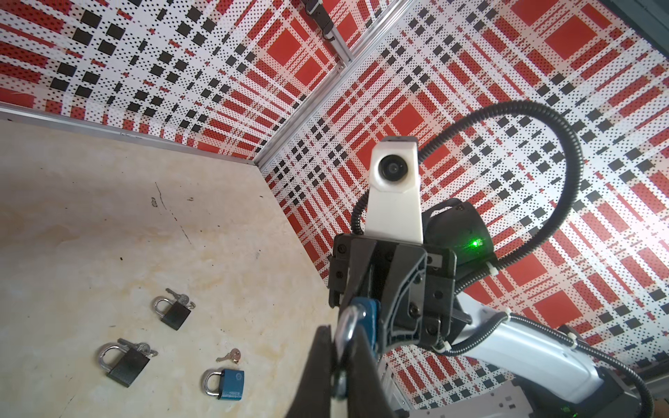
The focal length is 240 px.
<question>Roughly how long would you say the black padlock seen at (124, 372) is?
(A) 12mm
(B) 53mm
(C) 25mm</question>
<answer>B</answer>
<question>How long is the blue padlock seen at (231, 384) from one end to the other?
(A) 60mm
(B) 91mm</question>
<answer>A</answer>
